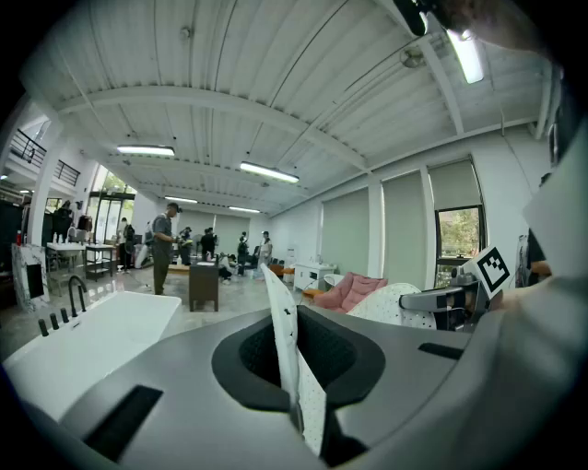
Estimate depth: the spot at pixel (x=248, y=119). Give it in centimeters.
around 165.4 centimeters
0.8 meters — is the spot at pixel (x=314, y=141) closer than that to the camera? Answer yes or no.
no
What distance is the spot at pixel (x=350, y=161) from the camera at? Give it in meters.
around 2.259 meters
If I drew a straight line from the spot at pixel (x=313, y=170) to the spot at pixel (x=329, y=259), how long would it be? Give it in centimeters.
around 224.5 centimeters
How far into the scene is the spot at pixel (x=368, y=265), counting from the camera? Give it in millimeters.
around 2521 millimeters
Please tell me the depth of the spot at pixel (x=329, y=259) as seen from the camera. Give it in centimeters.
around 357.2 centimeters
